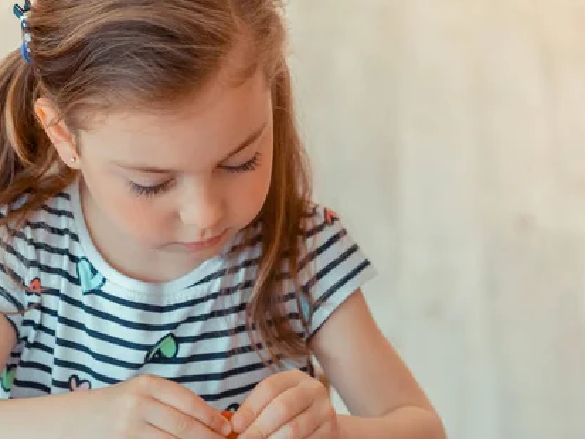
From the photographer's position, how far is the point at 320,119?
2.24 meters

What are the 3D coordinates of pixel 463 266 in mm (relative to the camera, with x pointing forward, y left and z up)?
(1961, -331, -92)

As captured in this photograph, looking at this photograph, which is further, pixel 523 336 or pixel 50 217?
pixel 523 336

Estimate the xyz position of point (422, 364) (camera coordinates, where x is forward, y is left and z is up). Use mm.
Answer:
(1776, -229, -255)

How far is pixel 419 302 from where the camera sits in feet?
6.19

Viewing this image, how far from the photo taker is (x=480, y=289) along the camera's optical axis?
1919mm

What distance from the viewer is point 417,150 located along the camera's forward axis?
2.19m

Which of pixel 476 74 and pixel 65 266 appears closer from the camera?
pixel 65 266

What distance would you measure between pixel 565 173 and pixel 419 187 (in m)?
0.32

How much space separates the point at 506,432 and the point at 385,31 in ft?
3.83

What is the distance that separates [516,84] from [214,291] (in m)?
1.60

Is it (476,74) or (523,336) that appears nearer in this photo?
(523,336)

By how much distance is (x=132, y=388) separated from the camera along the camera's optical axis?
72cm

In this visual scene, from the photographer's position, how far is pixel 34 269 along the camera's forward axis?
911 millimetres

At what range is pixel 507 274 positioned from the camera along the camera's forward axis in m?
1.95

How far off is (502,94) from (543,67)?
0.53 ft

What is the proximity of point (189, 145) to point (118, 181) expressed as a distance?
78mm

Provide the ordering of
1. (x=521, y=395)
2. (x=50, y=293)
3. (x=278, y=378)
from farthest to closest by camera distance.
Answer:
(x=521, y=395) > (x=50, y=293) > (x=278, y=378)

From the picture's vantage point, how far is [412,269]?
1948mm

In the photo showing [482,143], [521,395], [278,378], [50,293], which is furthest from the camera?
[482,143]

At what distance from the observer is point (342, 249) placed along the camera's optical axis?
964 mm

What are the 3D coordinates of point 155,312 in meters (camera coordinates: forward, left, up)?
(0.93, 0.13, -0.09)

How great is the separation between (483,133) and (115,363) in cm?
147
